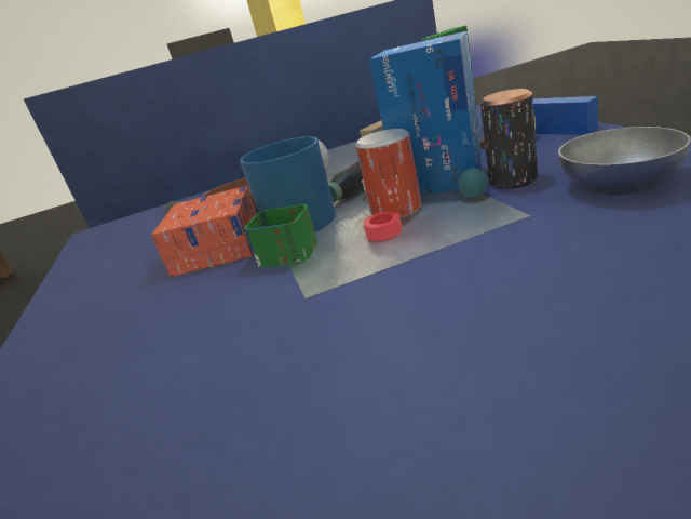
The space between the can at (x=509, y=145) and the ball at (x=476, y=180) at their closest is 1.5 centimeters.
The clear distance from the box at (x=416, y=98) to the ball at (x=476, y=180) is 0.9 centimeters.
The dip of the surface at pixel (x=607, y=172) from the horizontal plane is 81°.
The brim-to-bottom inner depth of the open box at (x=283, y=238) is 5.1 centimeters.
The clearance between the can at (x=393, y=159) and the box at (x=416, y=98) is 1.6 centimeters.
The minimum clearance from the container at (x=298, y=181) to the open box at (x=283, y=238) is 1.2 centimeters.
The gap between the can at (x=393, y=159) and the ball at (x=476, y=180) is 5.4 centimeters.
